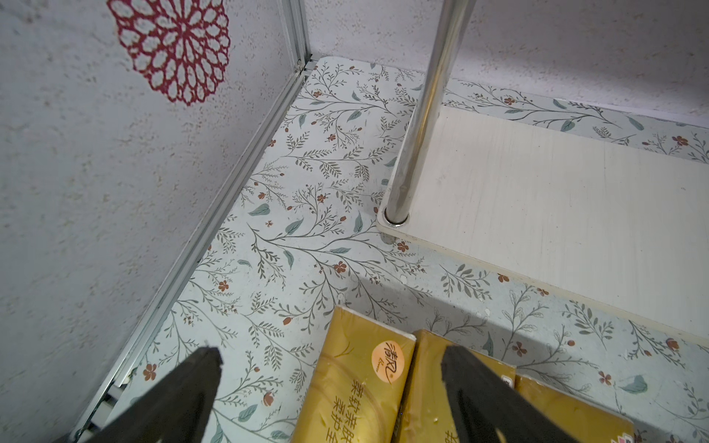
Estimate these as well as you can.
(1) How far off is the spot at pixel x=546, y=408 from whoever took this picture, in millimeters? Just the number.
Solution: 202
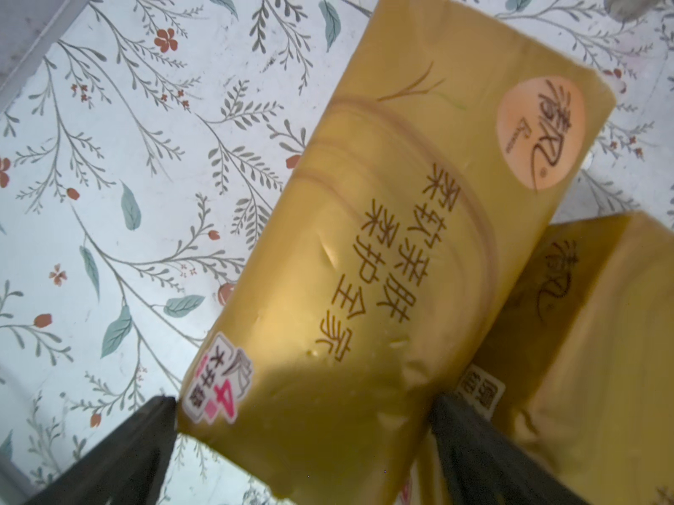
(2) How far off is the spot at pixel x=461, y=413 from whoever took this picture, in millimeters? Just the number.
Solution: 84
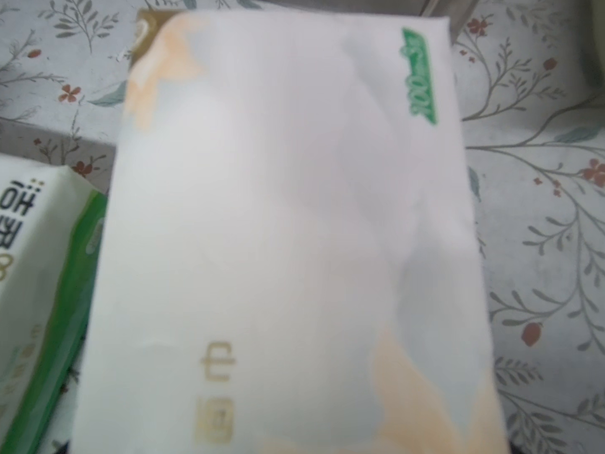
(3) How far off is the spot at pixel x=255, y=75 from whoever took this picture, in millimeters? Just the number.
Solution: 69
